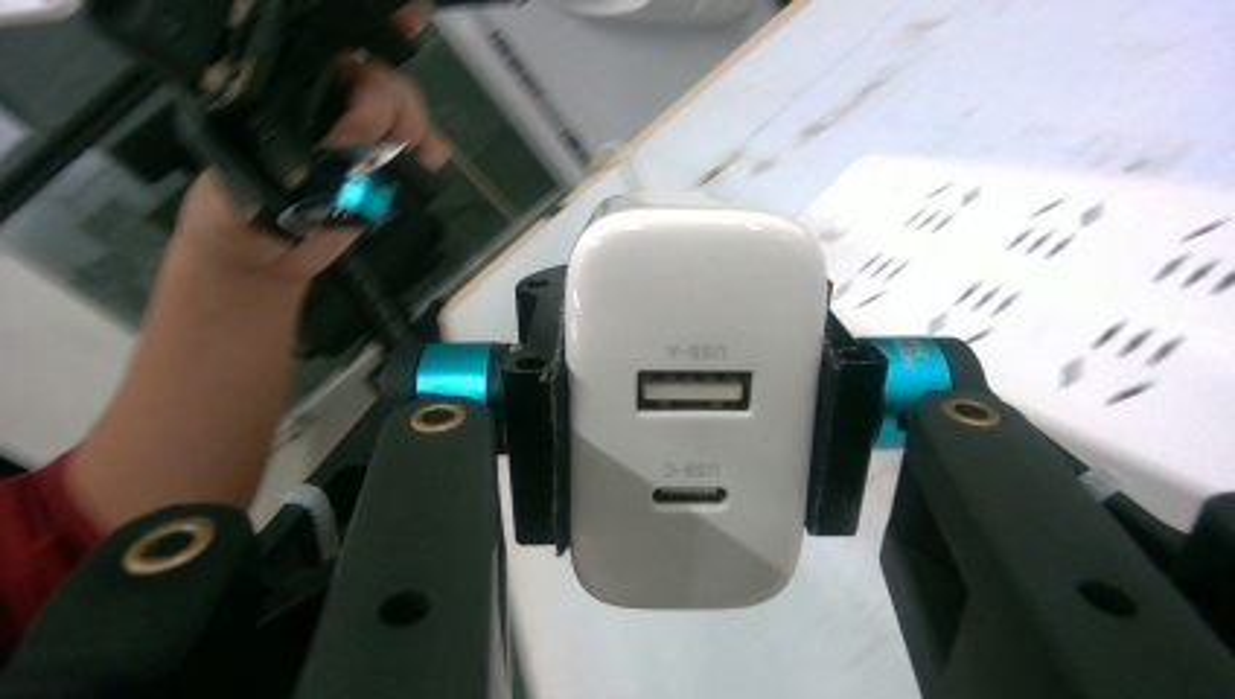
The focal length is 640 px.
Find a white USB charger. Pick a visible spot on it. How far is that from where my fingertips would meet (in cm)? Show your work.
Where the fingertips would meet: pixel (666, 385), depth ≈ 11.2 cm
White USB charger: pixel (691, 409), depth ≈ 8.9 cm
Ahead = object depth - fingertip depth = 8.9 - 11.2 = -2.3 cm
Right of the fingertips ≈ 0.2 cm
Down from the fingertips ≈ 0.2 cm
Total distance = √(ahead² + right² + down²) = √((-2.3)² + 0.2² + 0.2²) = 2.3 cm
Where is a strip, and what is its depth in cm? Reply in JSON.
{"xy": [1052, 246], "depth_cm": 19.2}
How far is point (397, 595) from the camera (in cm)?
5.1
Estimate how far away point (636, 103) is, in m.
2.134
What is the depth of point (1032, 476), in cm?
6.3
